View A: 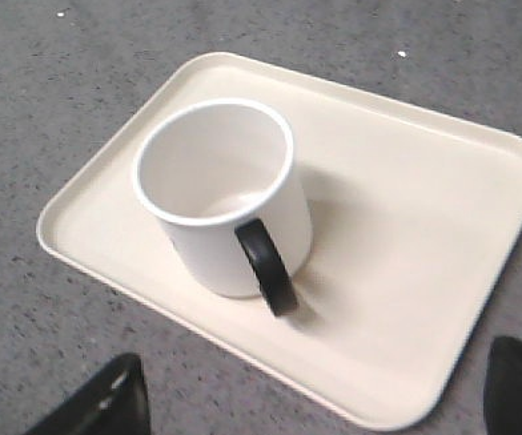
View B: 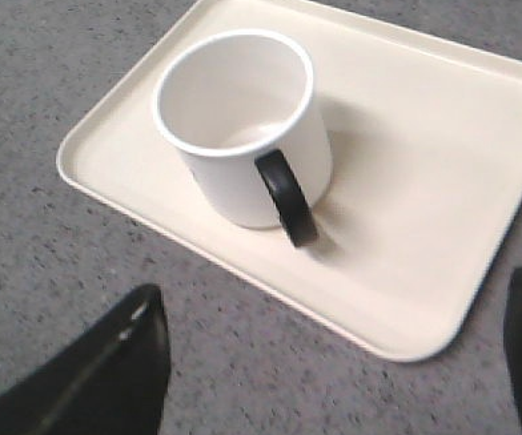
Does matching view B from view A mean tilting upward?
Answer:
No.
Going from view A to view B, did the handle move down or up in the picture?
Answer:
Up.
